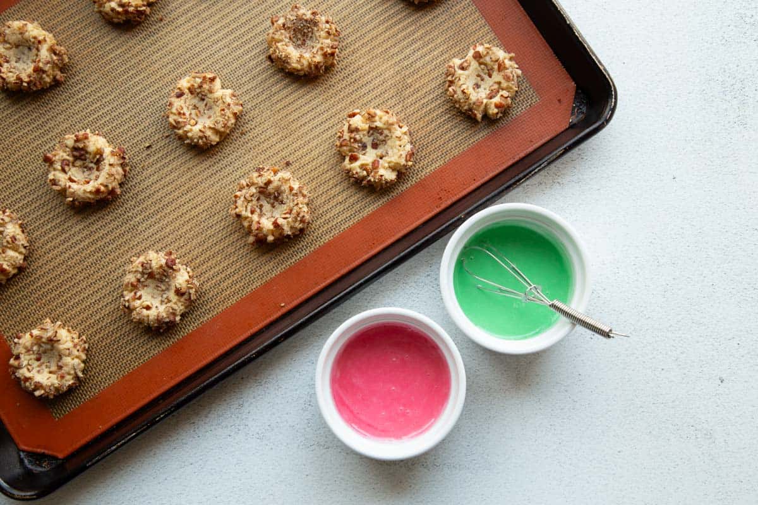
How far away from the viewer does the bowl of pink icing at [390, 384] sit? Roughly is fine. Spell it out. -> six hundred eight millimetres
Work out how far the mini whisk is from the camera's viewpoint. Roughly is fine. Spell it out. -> six hundred nine millimetres
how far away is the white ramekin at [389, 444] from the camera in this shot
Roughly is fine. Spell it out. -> five hundred ninety-six millimetres
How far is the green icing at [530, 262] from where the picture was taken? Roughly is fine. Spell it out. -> six hundred fifteen millimetres
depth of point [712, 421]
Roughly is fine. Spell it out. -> six hundred forty-four millimetres
